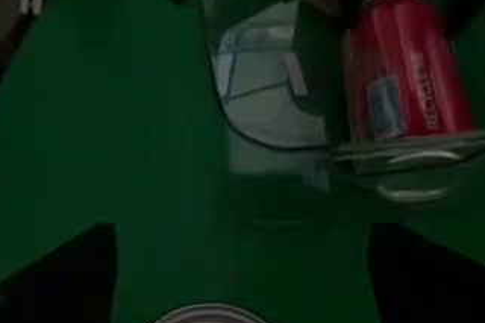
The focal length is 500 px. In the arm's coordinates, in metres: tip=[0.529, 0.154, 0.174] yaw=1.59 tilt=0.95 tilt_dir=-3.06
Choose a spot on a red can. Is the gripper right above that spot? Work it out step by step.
Red can: pixel (403, 87)
Spot straight below the gripper: (232, 316)
Offset right in the picture ≈ 0.103 m
Offset up in the picture ≈ 0.142 m
Picture right, in the arm's axes = (cos(yaw), sin(yaw)) = (cos(1.59), sin(1.59)) = (-0.019, 1.000)
Picture up, in the arm's axes = (-sin(yaw), cos(yaw)) = (-1.000, -0.019)
Move = offset right * picture right + offset up * picture up = 0.103 * (-0.019, 1.000) + 0.142 * (-1.000, -0.019) = (-0.144, 0.100) m
Target = tip + move = (0.529, 0.154) + (-0.144, 0.100) = (0.385, 0.254) m
Distance to move = sqrt((-0.144)^2 + 0.100^2) = 0.175 m
Lined up (within 0.02 m)? 0.175 >= 0.02, so no
